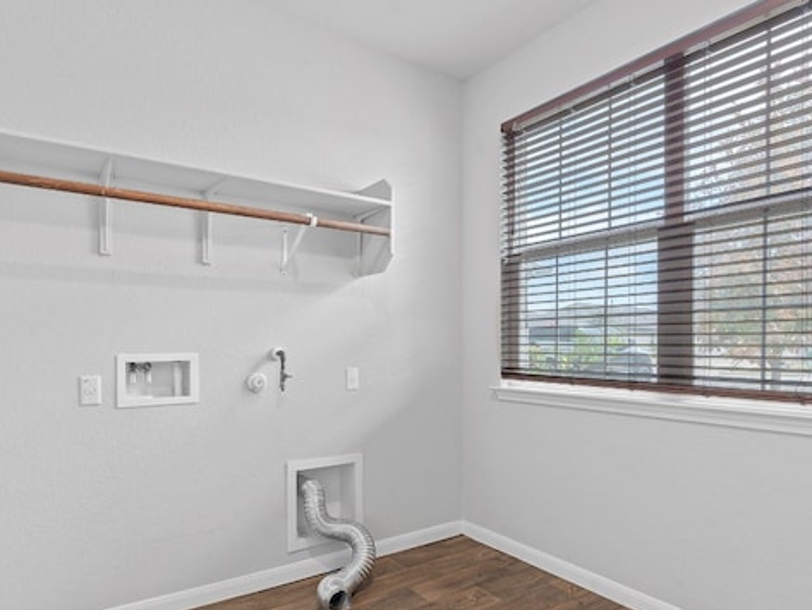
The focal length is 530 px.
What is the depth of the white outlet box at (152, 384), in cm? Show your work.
Endpoints: (115, 381), (199, 379)
True size ≈ 34.7 cm
Size in pixels = sqrt((199 - 115)^2 + (381 - 379)^2) = 84 px
Distance = focal length * true size / size in pixels = 530 * 34.7 / 84 = 218.9 cm
